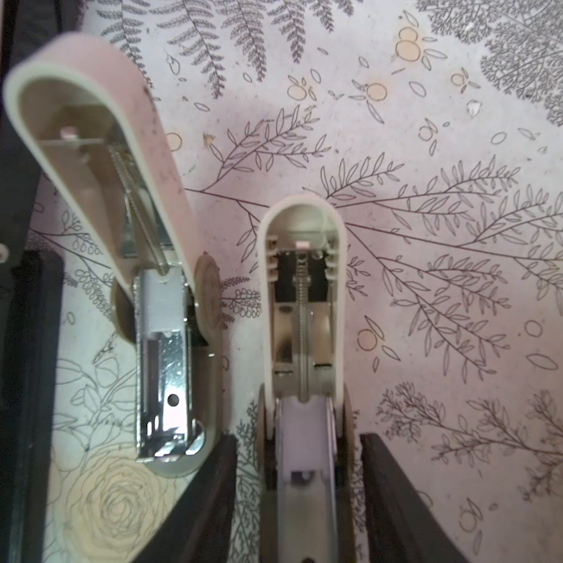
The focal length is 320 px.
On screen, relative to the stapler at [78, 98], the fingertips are lower.
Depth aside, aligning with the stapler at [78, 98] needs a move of 1.6 in to the left and 3.5 in up.
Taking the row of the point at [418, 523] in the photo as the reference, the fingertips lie above it.
